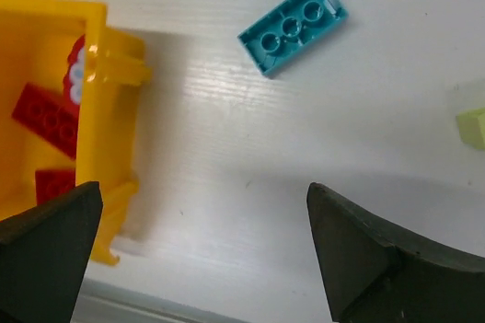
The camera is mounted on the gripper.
If the light green brick located at (479, 125) stays put and the small teal studded plastic brick located at (312, 11) is nudged sideways toward it, is the small teal studded plastic brick located at (312, 11) nudged right or left? right
If you reflected this image in a mirror held along its bottom edge, would the reflection show the light green brick located at (479, 125) to the right or left of the small teal studded plastic brick located at (312, 11)? right
In a top-to-bottom list of what's in the photo, would the light green brick located at (479, 125) be placed ahead of the small teal studded plastic brick located at (312, 11)? no
If the photo is trimmed a little at a time from the bottom, which of the small teal studded plastic brick located at (312, 11) or the light green brick located at (479, 125) gets cut off first? the light green brick
